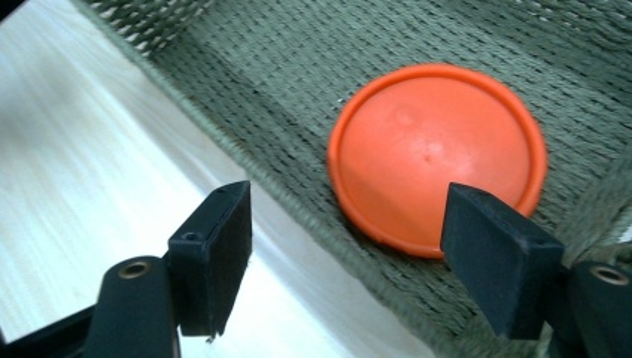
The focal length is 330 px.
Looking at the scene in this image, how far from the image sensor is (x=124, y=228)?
0.953 feet

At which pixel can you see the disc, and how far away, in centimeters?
[435, 152], 23.7 centimeters

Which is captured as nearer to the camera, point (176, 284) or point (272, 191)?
point (176, 284)

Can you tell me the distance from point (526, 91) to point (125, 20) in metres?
0.35

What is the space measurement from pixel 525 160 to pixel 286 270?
0.19 m

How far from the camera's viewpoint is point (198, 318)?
0.233ft

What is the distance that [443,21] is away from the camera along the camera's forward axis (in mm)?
286

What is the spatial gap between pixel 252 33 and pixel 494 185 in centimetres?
26.0

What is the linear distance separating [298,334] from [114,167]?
23.5 cm

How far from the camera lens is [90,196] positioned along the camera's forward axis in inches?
12.15

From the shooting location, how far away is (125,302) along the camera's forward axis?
57 millimetres

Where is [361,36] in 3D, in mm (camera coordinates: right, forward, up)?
(42, 298, 131)

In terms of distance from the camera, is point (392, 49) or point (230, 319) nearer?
point (230, 319)

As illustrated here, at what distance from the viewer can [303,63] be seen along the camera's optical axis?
0.30 metres

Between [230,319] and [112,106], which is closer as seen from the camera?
[230,319]

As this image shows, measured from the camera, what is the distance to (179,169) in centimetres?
29.8

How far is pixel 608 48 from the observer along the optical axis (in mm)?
245

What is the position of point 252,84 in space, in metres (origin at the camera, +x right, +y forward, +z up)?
(-0.059, 0.304, 0.089)
